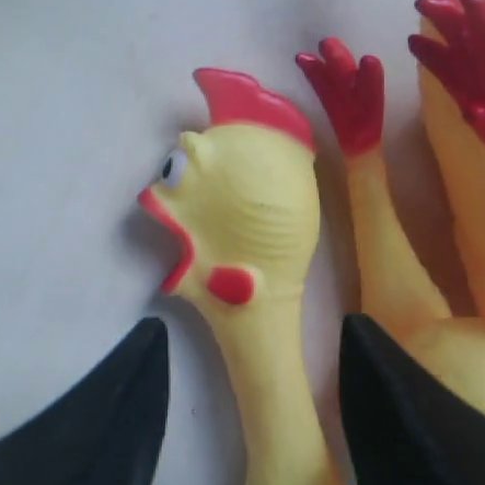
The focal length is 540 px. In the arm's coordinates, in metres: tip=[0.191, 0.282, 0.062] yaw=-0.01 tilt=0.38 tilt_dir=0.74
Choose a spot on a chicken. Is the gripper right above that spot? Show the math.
Chicken: at (237, 191)
Spot straight below the gripper: (206, 298)
Gap right in the picture ≈ 0.008 m
Gap up in the picture ≈ 0.033 m
Picture right, in the arm's axes = (cos(yaw), sin(yaw)) = (cos(-0.01), sin(-0.01)) = (1.000, -0.010)
Picture up, in the arm's axes = (-sin(yaw), cos(yaw)) = (0.010, 1.000)
Move = gap right × picture right + gap up × picture up = 0.008 × (1.000, -0.010) + 0.033 × (0.010, 1.000) = (0.008, 0.033) m
Goal = tip + move = (0.191, 0.282) + (0.008, 0.033) = (0.199, 0.315) m
Distance to move = √(0.008² + 0.033²) = 0.034 m
Lined up (within 0.02 m)? 0.034 ≥ 0.02, so no
